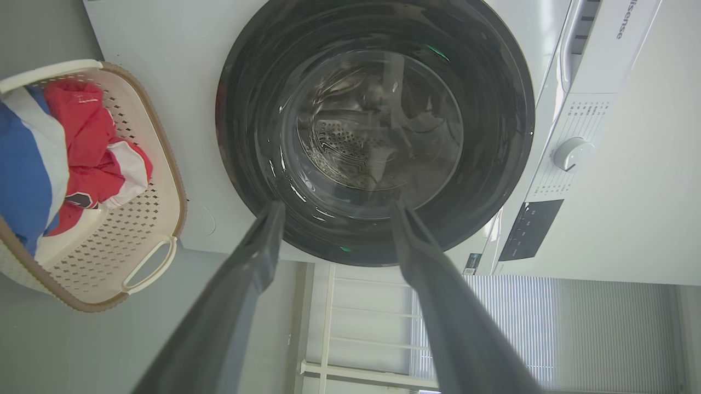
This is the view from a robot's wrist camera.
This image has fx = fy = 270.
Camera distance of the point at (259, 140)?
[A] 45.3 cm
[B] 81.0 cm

[A] 45.3 cm

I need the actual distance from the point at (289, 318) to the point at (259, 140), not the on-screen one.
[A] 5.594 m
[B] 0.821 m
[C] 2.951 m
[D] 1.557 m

[D] 1.557 m

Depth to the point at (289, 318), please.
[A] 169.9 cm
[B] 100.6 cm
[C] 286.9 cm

[A] 169.9 cm

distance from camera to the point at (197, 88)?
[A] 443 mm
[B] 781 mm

[A] 443 mm

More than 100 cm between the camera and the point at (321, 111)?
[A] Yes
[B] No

[B] No

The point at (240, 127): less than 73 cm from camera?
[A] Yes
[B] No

[A] Yes

